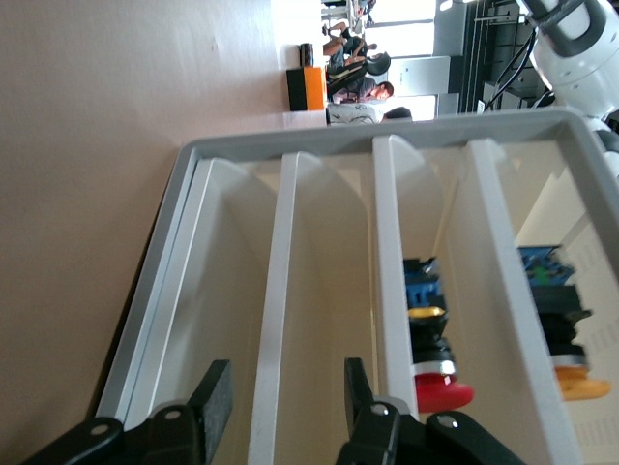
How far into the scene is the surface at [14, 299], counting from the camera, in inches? About 5.9 inches.
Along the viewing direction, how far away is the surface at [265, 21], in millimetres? I'd estimate 547 millimetres.
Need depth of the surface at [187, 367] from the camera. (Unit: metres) Depth: 0.234 metres.
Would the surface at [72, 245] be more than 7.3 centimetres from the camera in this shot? Yes
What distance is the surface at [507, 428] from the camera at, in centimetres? Its depth is about 19.6 centimetres.
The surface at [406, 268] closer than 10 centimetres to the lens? No
